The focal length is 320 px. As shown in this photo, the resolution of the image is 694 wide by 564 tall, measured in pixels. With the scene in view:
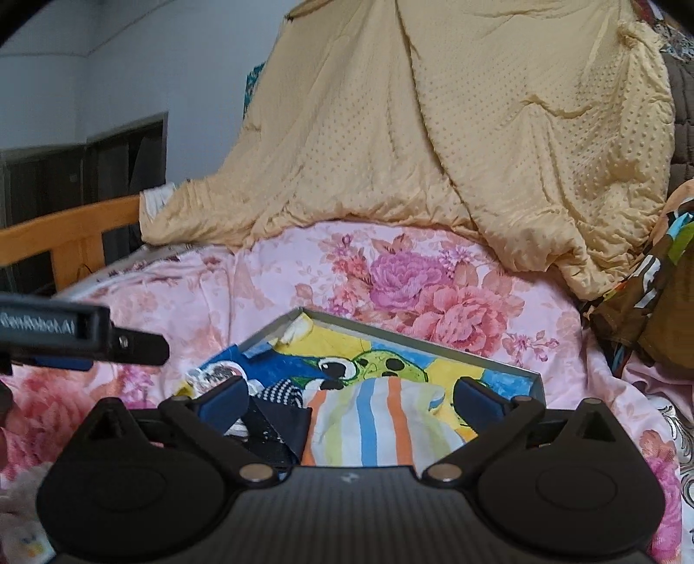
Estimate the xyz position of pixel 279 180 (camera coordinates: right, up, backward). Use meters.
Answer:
(-0.175, 0.295, -0.734)

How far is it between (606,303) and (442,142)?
47.5 cm

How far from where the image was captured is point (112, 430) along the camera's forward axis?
63 millimetres

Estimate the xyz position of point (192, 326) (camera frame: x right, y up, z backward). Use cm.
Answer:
(-21.2, -3.4, -39.4)

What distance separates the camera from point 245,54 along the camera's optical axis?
3.141ft

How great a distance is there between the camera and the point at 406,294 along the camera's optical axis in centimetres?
49.6

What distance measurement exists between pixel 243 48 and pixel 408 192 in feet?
3.435

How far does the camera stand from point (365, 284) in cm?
51.9

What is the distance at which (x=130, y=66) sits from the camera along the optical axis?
3.652 feet

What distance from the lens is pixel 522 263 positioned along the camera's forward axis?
46.0 centimetres

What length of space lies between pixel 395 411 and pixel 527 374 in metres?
0.237

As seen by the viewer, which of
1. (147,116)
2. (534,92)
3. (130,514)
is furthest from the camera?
(147,116)

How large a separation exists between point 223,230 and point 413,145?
17.71 inches

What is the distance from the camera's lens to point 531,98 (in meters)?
0.611

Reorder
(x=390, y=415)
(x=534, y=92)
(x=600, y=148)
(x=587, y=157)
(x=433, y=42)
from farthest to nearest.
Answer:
(x=433, y=42), (x=534, y=92), (x=587, y=157), (x=600, y=148), (x=390, y=415)

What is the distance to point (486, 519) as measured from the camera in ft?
0.126

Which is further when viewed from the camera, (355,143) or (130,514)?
(355,143)

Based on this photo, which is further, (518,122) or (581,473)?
(518,122)

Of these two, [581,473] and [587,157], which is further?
[587,157]

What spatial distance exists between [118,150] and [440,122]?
6.027 ft

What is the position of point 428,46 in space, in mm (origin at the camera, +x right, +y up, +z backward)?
(214, 699, -660)

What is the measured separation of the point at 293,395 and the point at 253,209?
53.5 centimetres

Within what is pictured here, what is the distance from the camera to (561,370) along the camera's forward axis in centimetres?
38.5
